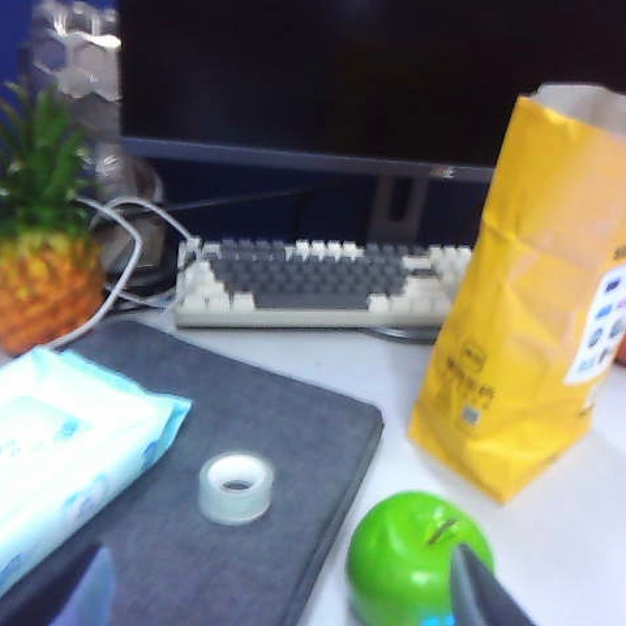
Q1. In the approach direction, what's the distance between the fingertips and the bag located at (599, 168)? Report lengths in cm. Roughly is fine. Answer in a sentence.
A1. The fingertips would draw level with the bag located at (599, 168) after a forward move of 25 centimetres.

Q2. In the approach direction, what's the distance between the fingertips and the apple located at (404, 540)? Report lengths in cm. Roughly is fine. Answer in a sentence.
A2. The fingertips would draw level with the apple located at (404, 540) after a forward move of 15 centimetres.

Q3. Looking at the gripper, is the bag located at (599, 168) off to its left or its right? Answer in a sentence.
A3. To reach the bag located at (599, 168), the hand has to go right.

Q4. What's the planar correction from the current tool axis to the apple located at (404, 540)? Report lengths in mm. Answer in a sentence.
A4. Aligning the claw with the apple located at (404, 540) in gripper coordinates takes 44 millimetres right and 176 millimetres down.

